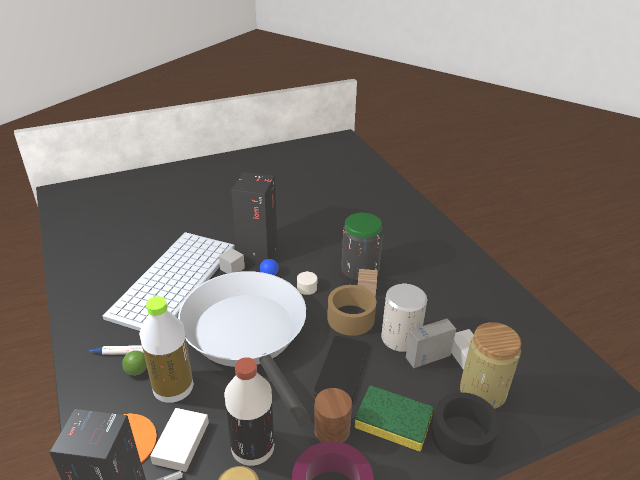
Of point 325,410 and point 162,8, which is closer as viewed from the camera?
point 325,410

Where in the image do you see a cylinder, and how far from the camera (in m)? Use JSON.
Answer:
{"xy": [332, 415], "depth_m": 0.880}

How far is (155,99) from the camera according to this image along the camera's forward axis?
139.87 inches

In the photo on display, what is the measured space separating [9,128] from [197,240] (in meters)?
2.436

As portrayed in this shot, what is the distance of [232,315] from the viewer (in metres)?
1.146

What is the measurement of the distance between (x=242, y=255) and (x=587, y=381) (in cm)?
71.1

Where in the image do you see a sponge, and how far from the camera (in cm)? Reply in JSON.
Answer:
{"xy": [394, 417], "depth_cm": 92.9}

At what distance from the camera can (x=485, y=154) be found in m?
3.046

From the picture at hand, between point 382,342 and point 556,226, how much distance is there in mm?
1705

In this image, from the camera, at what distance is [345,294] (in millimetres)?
1161

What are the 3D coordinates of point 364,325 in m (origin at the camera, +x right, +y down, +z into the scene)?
(0.085, 0.163, 1.105)

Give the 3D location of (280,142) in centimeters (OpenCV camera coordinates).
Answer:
(-12.0, -29.5, 175.8)

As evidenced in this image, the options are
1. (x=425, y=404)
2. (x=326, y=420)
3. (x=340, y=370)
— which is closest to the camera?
(x=326, y=420)

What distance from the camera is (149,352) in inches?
35.90

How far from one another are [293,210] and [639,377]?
125.9cm

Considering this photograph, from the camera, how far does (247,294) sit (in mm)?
1194

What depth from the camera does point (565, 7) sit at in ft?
11.116

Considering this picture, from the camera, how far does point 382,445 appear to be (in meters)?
0.920

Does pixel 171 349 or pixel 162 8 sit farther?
pixel 162 8
